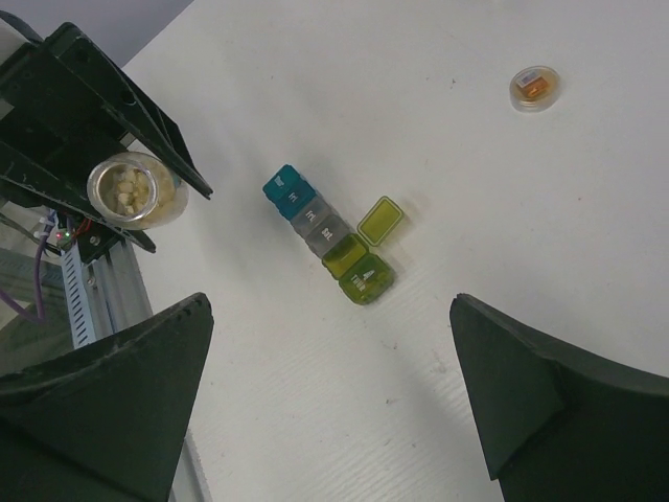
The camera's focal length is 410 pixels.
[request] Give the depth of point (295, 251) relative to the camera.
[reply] around 41.0 centimeters
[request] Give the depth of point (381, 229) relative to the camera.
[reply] around 35.4 centimeters
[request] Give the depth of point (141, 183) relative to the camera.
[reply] around 24.3 centimeters
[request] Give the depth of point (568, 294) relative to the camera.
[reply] around 29.7 centimeters
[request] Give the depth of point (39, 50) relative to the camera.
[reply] around 23.7 centimeters
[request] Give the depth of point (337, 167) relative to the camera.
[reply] around 42.4 centimeters
